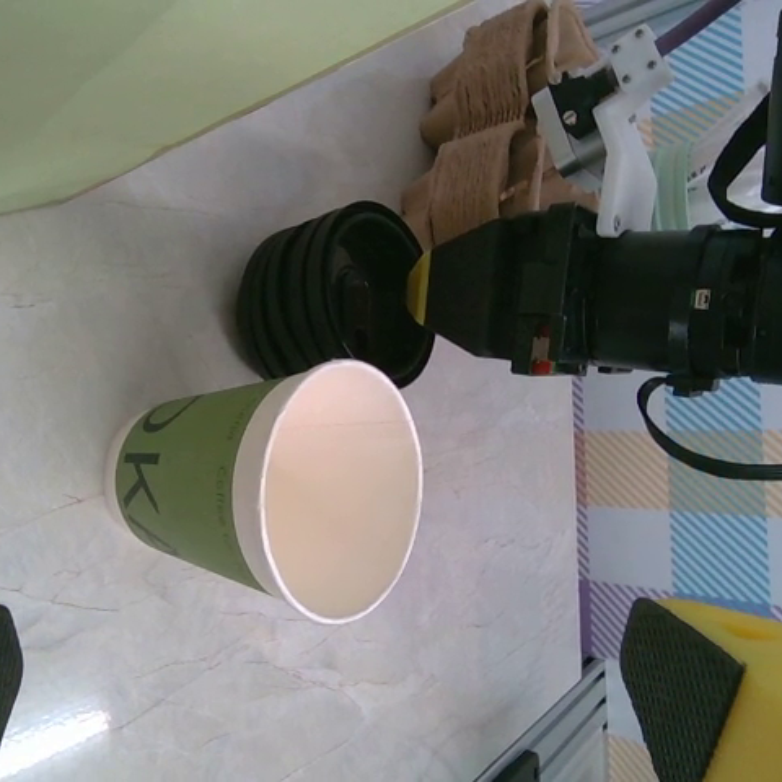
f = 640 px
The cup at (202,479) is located 12.3cm from the end effector's fingertips.
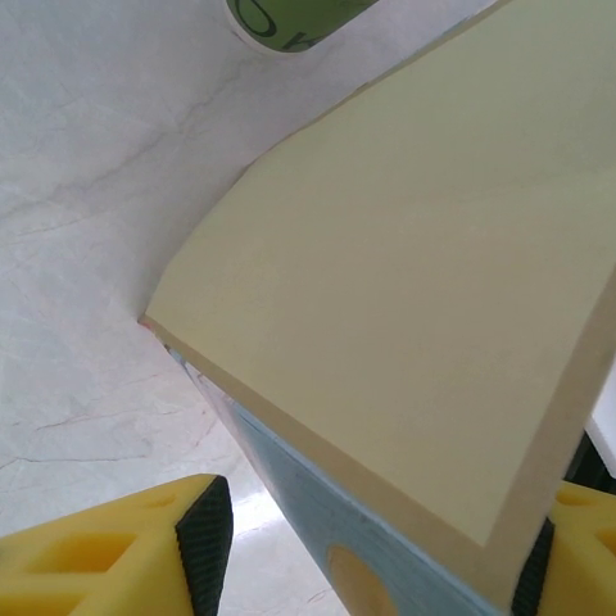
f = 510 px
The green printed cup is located 25.1cm from the end effector's fingertips.
